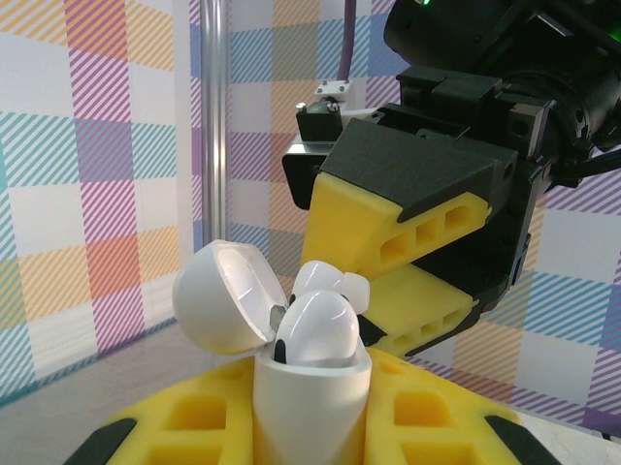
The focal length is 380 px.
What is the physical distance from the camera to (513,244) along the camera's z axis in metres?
0.15

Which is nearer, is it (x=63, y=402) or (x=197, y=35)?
(x=63, y=402)

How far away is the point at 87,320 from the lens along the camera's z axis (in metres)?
0.57

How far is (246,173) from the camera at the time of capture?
0.73 metres

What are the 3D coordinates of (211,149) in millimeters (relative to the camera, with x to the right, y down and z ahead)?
(-178, -160, 722)

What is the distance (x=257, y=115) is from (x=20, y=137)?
1.191 ft

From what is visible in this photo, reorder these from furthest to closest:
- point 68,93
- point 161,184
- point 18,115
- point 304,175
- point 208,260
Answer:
point 161,184 > point 68,93 > point 18,115 > point 304,175 > point 208,260

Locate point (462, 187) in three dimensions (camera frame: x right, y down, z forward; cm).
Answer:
(4.7, -1.4, 11.3)

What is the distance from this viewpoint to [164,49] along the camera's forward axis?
621mm

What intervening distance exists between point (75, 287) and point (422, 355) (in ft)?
1.77

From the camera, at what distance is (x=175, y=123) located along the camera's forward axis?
664 mm

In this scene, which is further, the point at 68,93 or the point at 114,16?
the point at 114,16

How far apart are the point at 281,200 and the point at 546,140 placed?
561 millimetres

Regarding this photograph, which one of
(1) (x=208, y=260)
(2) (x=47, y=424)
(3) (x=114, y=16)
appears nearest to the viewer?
(1) (x=208, y=260)

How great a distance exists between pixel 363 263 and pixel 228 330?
0.06 m

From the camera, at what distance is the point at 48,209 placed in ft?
1.64

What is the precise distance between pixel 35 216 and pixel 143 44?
30.5 centimetres

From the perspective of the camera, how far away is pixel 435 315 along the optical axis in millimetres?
155

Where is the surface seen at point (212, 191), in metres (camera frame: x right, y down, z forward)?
(-0.180, -0.082, 0.737)

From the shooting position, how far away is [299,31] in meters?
0.63

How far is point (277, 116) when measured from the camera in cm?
67.4

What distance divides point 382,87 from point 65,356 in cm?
61.3

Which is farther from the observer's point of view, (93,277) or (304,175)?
(93,277)
